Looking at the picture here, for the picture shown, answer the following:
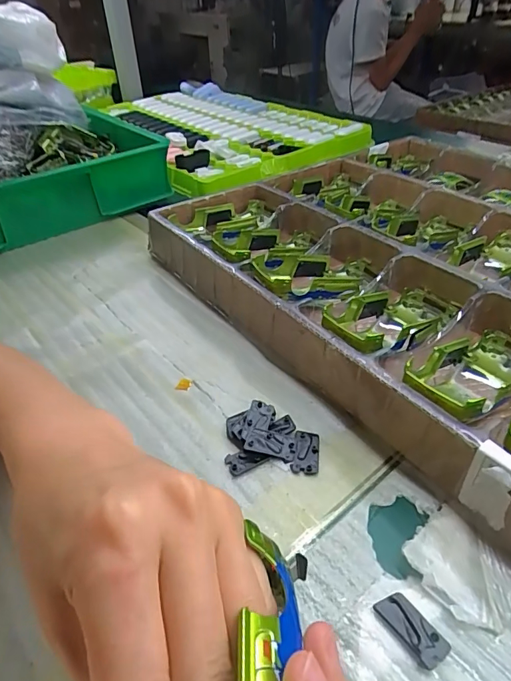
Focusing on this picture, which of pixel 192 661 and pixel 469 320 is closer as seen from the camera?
pixel 192 661

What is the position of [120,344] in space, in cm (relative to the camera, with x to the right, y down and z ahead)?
(-12.2, 0.3, 40.2)

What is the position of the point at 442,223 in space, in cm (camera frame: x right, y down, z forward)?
(22.1, -13.8, 52.7)

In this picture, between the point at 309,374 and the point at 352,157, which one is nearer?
the point at 309,374

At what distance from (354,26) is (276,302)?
158.2cm

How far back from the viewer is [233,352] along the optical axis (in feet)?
1.272

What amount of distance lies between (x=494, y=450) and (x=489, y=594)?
0.239ft

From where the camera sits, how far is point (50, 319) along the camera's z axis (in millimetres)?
432

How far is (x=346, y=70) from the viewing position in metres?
1.654

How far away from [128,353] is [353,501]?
224mm

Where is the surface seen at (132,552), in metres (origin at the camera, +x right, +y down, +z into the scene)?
(-0.030, 0.051, 0.108)

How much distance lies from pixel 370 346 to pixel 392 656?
0.179 m

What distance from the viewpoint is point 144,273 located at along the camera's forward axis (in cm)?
50.2

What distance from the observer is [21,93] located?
631 millimetres

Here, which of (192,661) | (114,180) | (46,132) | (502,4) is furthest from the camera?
(502,4)

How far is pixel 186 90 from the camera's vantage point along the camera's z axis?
1154 mm

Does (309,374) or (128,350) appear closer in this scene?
(309,374)

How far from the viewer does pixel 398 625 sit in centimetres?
21.7

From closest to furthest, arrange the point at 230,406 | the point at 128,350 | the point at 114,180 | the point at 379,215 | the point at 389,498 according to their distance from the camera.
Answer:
the point at 389,498
the point at 230,406
the point at 128,350
the point at 379,215
the point at 114,180

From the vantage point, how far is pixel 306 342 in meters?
0.339

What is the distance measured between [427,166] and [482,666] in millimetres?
618

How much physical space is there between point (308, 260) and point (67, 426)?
1.018ft

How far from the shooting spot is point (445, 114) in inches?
58.47
